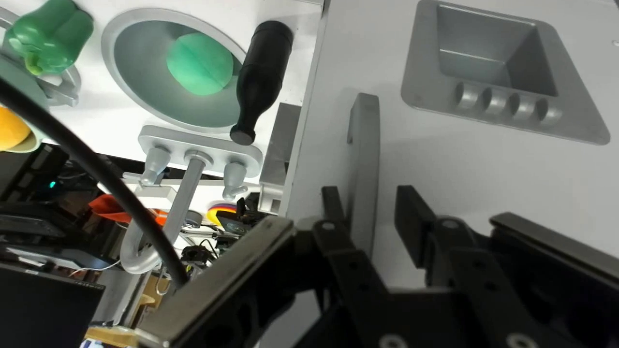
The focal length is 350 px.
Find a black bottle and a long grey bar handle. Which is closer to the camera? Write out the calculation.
Black bottle: at (263, 70), depth ≈ 26.1 cm
Long grey bar handle: at (364, 126), depth ≈ 19.0 cm
Comparison: 19.0 < 26.1
Closer: long grey bar handle
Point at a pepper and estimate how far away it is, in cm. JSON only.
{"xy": [48, 35], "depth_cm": 27.4}
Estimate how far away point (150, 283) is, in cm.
191.8
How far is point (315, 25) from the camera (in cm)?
28.6
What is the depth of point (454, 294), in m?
0.094
